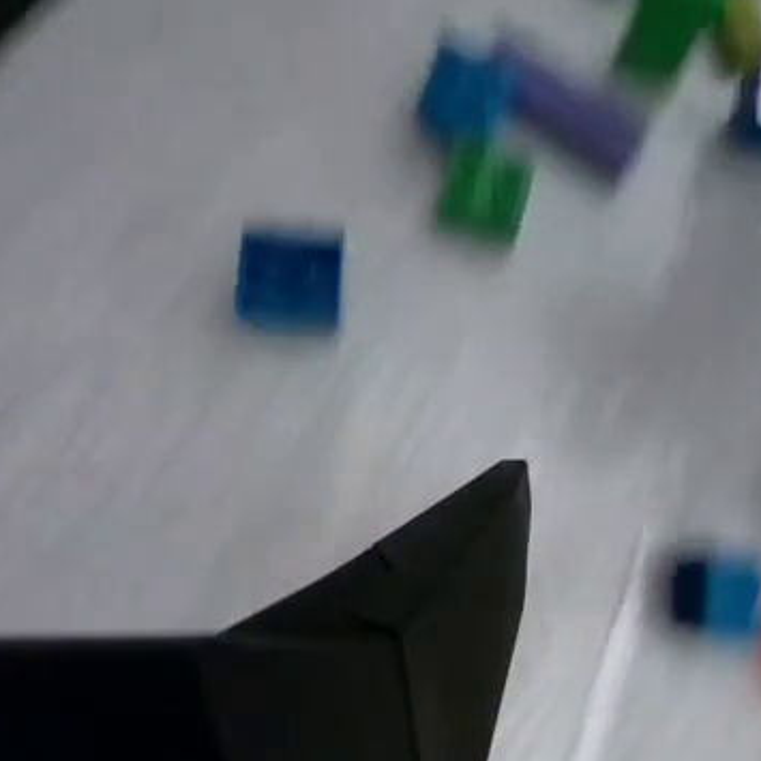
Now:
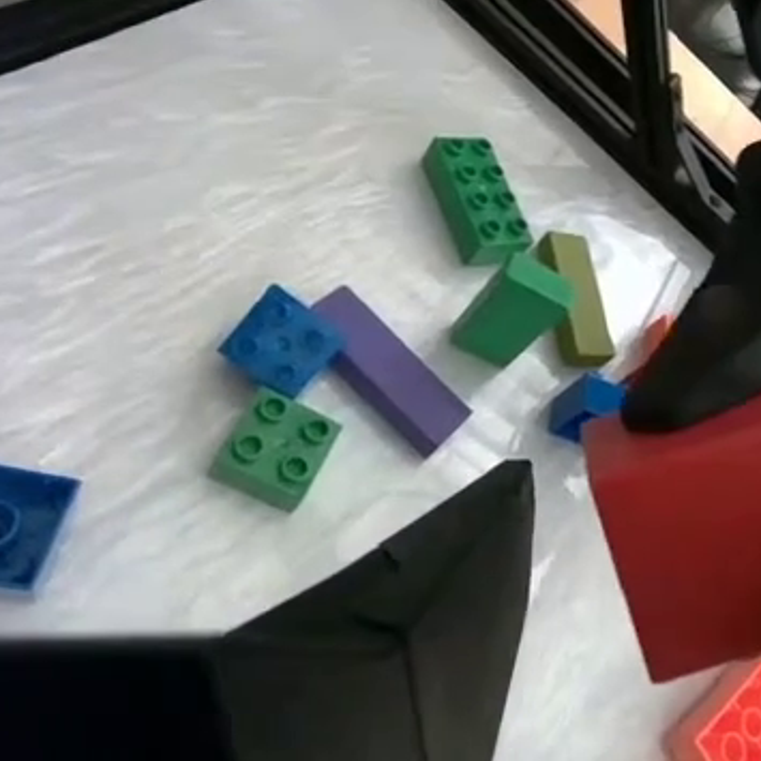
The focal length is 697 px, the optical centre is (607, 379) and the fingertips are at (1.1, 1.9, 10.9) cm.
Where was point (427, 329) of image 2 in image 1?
[595, 45]
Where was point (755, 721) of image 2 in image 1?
out of view
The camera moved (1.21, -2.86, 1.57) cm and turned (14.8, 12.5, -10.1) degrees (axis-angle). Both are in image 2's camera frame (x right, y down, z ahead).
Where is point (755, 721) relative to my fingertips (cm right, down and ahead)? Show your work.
Match in image 1: out of view, so can't triangulate
Depth ~ 30.9 cm
Right of the camera = (x - centre x) * depth / focal length = (755 - 607) * 30.9 / 697 = 6.6 cm
Down from the camera = (y - centre y) * depth / focal length = (721 - 379) * 30.9 / 697 = 15.2 cm
Offset = (right, down, depth) - fingertips = (6.6, 15.2, 30.9) - (1.1, 1.9, 10.9) = (5.5, 13.3, 20.0) cm
Between the fingers? no
